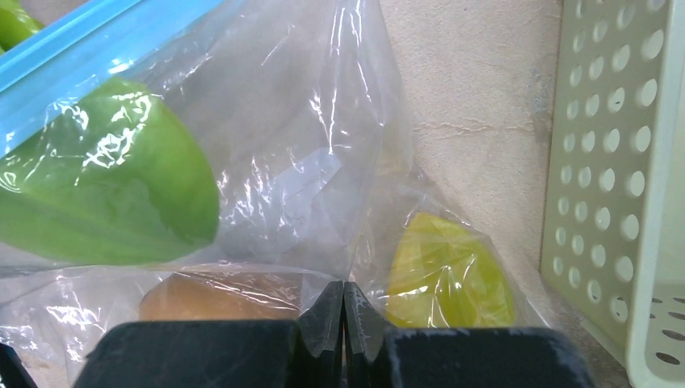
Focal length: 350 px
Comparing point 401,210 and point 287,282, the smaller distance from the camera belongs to point 287,282.
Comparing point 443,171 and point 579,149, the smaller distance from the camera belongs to point 579,149.
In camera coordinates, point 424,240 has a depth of 17.4 cm.
